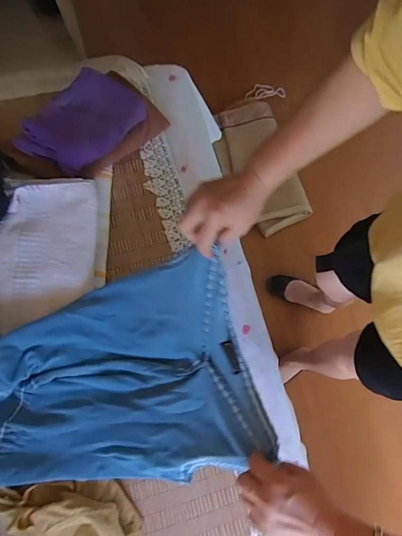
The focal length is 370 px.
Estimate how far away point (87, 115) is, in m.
0.664
